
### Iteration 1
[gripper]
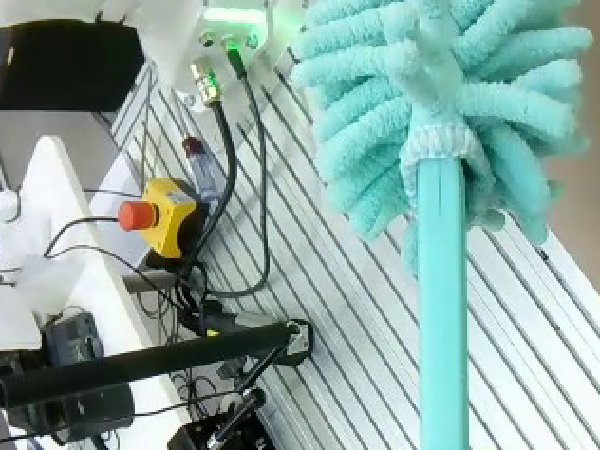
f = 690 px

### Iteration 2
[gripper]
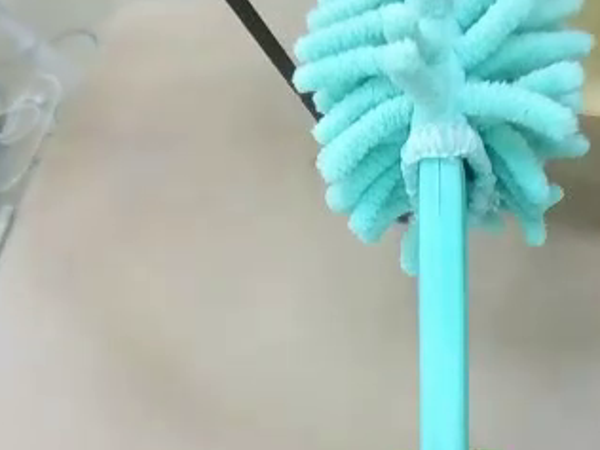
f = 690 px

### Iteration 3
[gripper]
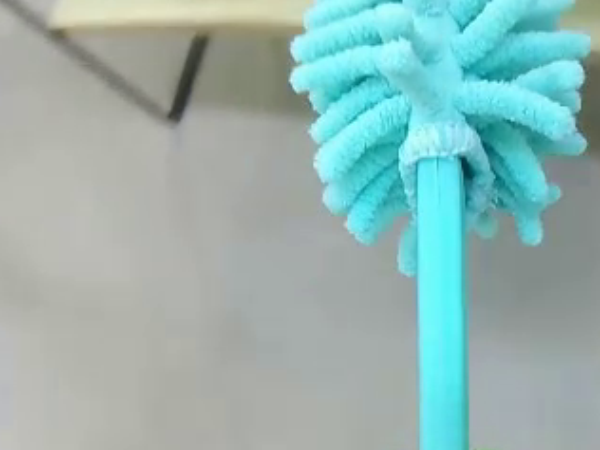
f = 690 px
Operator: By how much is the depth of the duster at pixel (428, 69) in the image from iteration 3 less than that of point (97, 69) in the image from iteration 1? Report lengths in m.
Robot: 2.077 metres
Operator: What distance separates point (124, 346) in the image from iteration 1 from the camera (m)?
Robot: around 0.861 metres
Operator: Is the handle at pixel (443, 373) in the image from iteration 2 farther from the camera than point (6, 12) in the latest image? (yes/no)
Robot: no
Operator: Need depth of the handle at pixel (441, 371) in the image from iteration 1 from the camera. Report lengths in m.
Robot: around 0.123 metres
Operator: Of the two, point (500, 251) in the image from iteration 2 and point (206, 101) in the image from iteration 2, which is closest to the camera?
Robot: point (500, 251) in the image from iteration 2
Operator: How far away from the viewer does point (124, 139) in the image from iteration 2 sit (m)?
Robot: around 0.634 metres
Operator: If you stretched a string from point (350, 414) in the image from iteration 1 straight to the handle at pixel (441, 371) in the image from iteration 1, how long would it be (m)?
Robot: around 0.627 metres
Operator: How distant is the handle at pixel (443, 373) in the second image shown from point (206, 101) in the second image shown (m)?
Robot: around 0.516 metres
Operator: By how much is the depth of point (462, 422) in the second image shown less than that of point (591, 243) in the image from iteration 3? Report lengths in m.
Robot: 0.294 metres
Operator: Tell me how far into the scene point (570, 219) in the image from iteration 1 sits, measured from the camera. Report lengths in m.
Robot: around 0.392 metres
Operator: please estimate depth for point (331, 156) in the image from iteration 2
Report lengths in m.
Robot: around 0.146 metres
